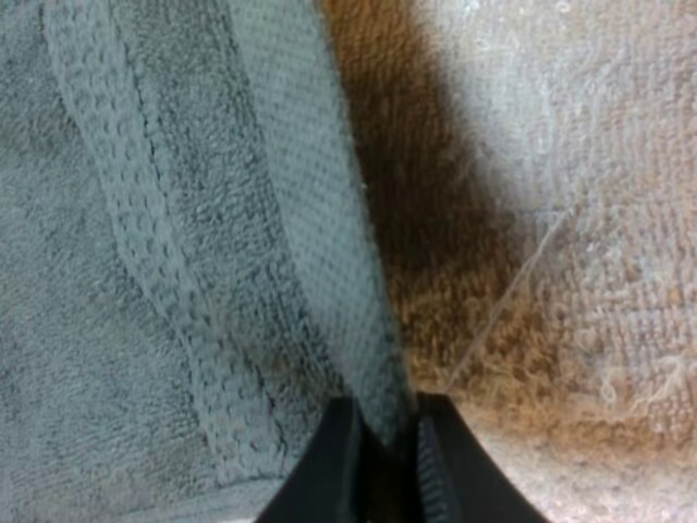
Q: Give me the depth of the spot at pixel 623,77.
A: Depth: 0.148 m.
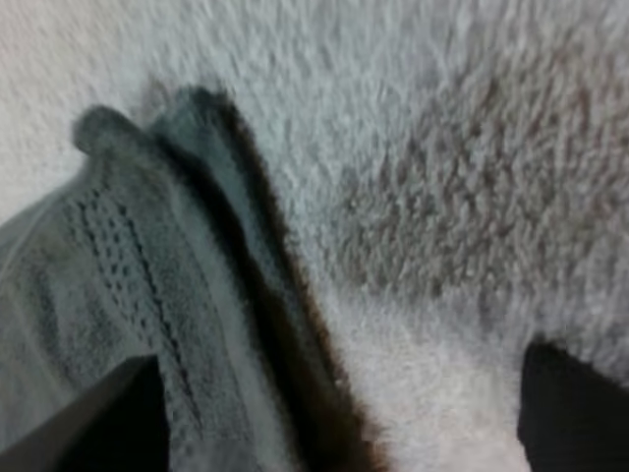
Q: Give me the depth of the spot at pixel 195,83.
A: Depth: 0.160 m.
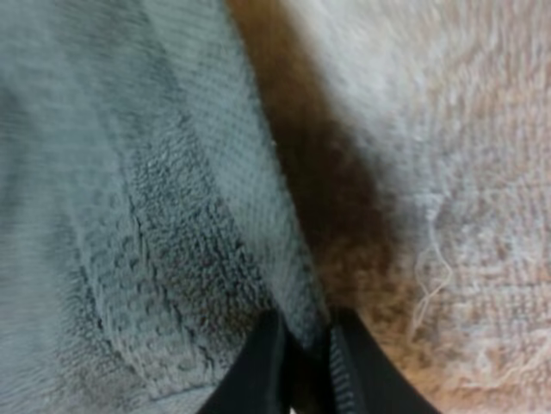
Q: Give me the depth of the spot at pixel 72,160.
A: Depth: 0.144 m.
